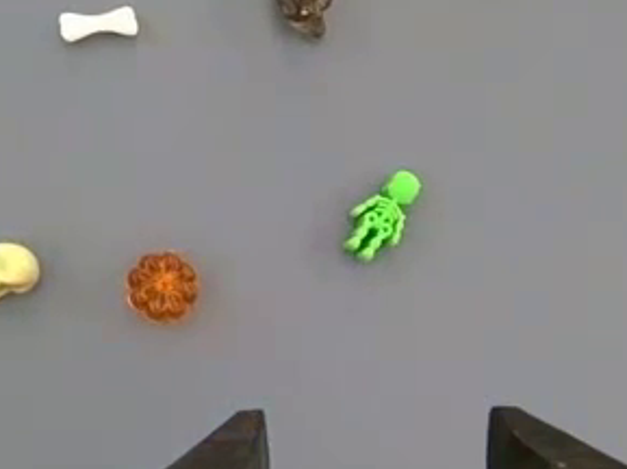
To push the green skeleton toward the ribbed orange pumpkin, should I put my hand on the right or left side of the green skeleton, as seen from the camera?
right
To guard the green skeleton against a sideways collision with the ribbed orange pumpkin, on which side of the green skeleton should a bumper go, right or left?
left
